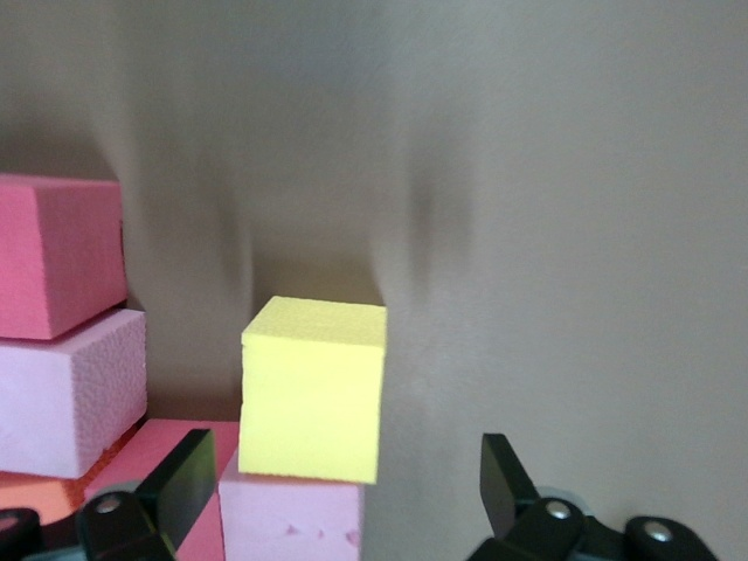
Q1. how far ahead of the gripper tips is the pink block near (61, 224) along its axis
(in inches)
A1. 0.9 in

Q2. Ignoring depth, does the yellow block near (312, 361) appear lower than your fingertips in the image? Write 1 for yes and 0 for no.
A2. 0

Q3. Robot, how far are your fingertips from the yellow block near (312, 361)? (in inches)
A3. 1.5 in

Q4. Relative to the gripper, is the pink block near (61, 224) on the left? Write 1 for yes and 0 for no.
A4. 1

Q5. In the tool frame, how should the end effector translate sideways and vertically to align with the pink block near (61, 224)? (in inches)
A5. left 4.6 in, up 3.3 in

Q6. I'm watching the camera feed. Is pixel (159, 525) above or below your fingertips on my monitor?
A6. below

